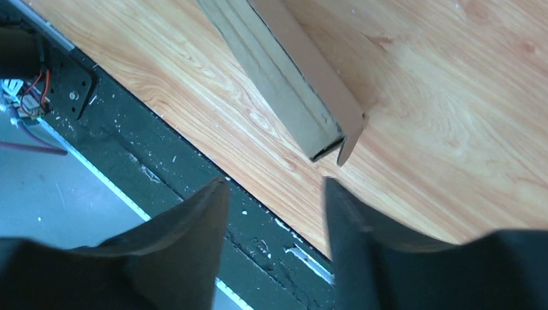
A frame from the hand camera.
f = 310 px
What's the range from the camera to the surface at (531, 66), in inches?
9.3 in.

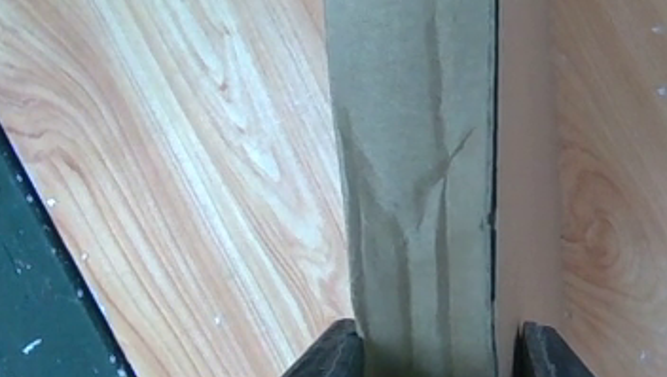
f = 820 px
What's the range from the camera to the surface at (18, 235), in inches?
12.0 in.

